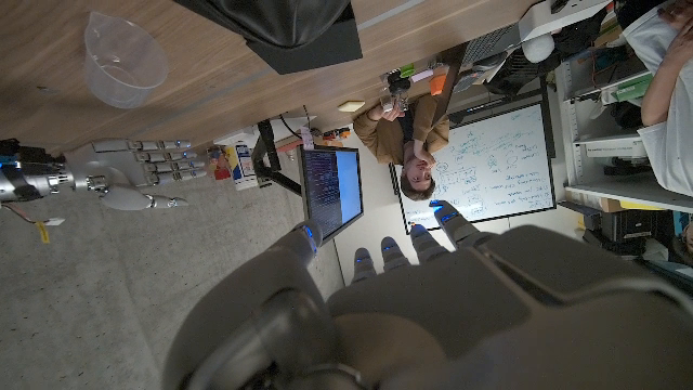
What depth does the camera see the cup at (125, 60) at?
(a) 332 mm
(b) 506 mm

(a) 332 mm

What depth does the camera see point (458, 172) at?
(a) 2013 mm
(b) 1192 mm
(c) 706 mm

(a) 2013 mm

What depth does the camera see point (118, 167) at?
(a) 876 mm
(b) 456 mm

(b) 456 mm

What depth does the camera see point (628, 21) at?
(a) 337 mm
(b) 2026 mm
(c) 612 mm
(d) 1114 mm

(d) 1114 mm

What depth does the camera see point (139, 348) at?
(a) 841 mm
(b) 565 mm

(a) 841 mm

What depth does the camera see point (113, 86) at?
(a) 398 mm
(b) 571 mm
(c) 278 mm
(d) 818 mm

(c) 278 mm

